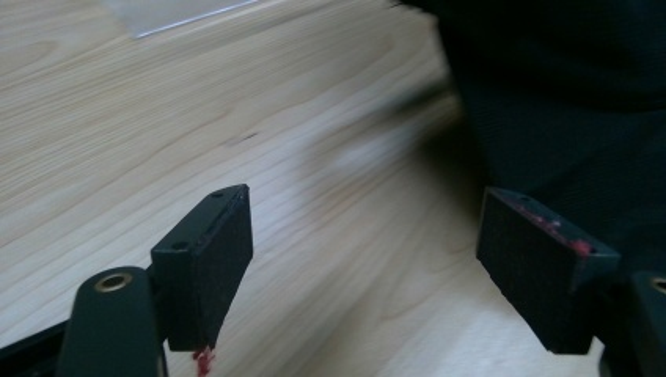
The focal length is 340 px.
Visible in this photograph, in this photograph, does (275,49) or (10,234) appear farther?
(275,49)

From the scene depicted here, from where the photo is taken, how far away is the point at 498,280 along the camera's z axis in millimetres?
84

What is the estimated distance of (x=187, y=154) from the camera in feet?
0.538

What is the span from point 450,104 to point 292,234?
13.8 cm

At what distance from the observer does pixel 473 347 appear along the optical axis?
141mm

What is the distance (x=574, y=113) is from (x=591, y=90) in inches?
0.43

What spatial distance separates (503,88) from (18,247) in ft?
0.666

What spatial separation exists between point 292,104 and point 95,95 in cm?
10.1

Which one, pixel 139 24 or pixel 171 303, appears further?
pixel 139 24

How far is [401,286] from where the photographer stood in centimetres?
15.0

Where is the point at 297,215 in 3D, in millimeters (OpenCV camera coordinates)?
(-17, 13, 159)

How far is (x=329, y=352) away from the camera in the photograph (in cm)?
13.0

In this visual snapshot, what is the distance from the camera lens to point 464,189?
0.185 meters

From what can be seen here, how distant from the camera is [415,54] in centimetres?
24.4

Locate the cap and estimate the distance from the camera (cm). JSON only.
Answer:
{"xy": [564, 102], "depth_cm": 13.7}

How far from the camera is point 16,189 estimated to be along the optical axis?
5.51 inches

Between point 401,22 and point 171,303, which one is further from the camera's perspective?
point 401,22

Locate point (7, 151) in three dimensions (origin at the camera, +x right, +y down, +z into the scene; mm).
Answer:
(-142, -16, 148)
